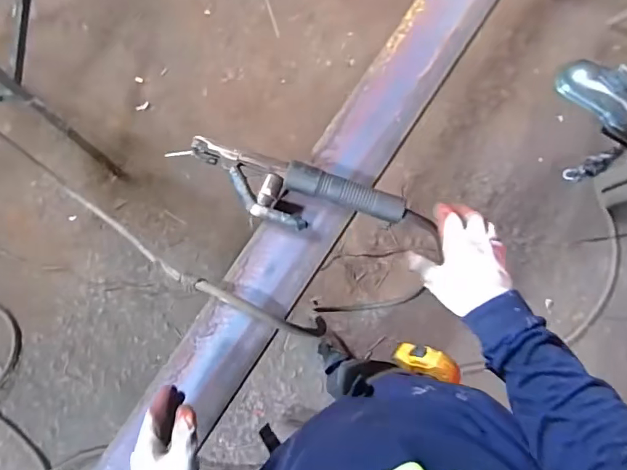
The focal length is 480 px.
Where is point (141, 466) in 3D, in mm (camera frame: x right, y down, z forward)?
(-182, 246, 481)

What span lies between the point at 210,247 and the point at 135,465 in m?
0.99

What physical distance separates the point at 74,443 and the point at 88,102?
40.92 inches

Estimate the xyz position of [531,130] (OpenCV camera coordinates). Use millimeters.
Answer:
(674, -319, 1548)

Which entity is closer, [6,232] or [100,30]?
[6,232]

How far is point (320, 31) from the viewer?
5.405 ft

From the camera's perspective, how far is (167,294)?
1.41m

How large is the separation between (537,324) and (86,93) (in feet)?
4.96

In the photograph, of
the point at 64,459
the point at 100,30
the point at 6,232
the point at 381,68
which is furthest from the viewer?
the point at 100,30

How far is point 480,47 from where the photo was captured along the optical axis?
5.398 ft

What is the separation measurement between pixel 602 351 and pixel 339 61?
1216 mm

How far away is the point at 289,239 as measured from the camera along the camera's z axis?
67.6cm

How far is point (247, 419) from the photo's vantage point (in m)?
1.32

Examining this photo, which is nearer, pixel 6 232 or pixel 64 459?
pixel 64 459

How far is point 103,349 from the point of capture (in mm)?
1354

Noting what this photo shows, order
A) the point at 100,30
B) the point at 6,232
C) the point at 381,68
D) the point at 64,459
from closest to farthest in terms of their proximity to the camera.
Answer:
the point at 381,68 < the point at 64,459 < the point at 6,232 < the point at 100,30

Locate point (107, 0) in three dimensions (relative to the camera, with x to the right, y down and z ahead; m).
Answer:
(-0.687, -0.775, 1.617)

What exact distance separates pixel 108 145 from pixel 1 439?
922 millimetres

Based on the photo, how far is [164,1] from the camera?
1.64 metres

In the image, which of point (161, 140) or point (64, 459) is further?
point (161, 140)

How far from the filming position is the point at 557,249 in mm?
1470

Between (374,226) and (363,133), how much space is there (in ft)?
2.77

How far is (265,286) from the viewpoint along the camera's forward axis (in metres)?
0.66
